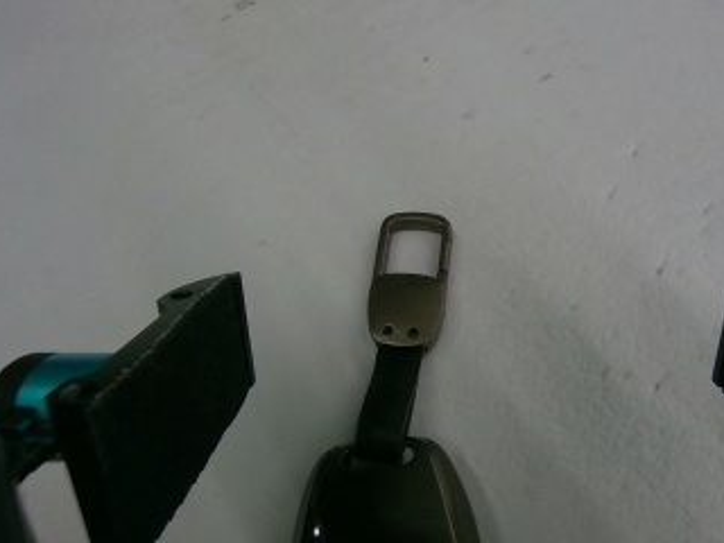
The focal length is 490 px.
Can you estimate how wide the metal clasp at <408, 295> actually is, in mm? Roughly 20 mm.
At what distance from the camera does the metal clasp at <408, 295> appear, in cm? Its depth is about 13 cm.
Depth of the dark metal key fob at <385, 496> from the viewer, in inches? 4 in.
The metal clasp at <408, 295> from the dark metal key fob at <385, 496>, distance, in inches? Around 2 in, point to point.
